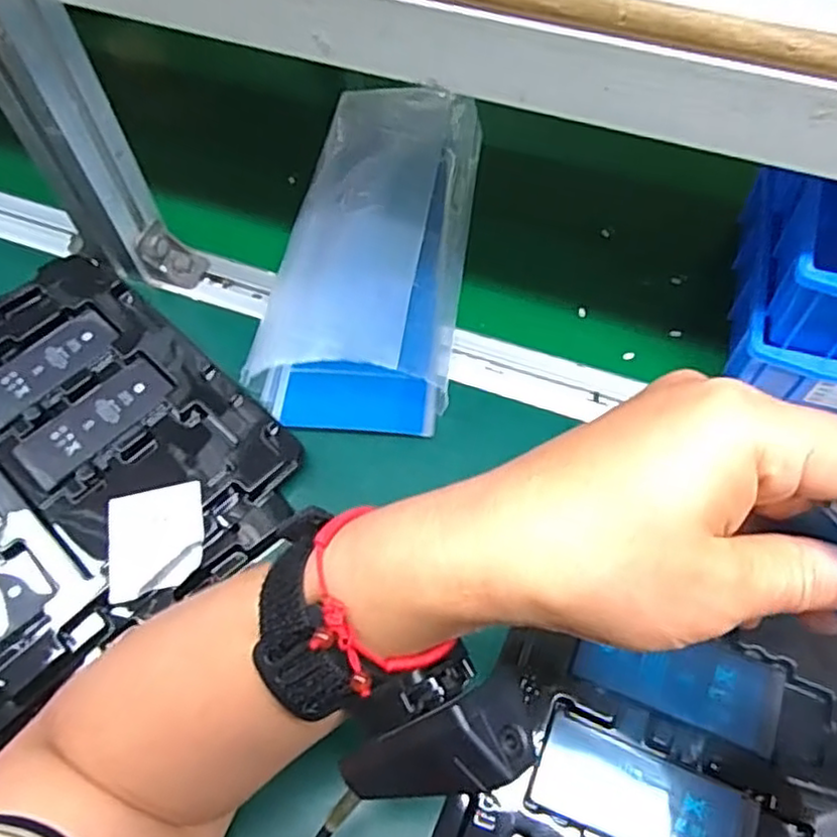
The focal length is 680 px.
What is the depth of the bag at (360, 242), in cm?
46.8
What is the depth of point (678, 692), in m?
0.343
